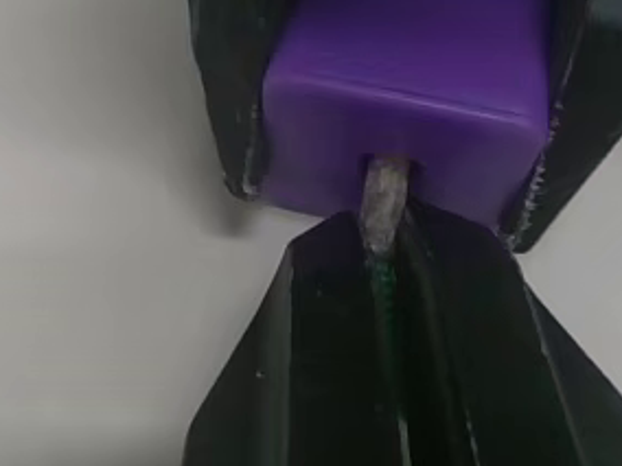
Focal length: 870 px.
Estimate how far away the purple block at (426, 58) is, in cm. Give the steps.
Real size: about 2.7 cm
Opposite edges: (277, 49), (546, 66)
Apparent size = sqrt((546 - 277)^2 + (66 - 49)^2) = 270 px
Depth = focal length * real size / apparent size = 870 * 2.7 / 270 = 8.7 cm
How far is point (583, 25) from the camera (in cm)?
8.2
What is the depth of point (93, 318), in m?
0.10
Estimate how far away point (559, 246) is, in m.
0.10
